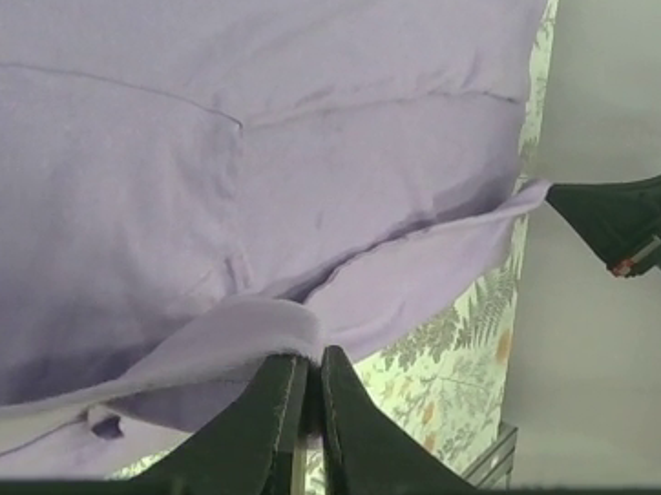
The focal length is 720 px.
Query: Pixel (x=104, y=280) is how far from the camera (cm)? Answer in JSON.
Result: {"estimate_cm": 30.5}
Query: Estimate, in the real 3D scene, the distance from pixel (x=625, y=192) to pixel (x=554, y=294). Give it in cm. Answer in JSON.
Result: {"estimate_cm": 22.1}
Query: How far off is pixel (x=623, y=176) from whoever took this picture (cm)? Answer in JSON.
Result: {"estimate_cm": 73.9}
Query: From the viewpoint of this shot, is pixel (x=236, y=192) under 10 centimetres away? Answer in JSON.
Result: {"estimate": false}
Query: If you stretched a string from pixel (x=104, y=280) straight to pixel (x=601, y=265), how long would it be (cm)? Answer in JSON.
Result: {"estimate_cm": 60.0}
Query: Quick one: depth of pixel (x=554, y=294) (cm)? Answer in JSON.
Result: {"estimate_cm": 79.6}
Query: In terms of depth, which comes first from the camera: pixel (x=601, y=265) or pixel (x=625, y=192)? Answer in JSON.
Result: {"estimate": "pixel (x=625, y=192)"}
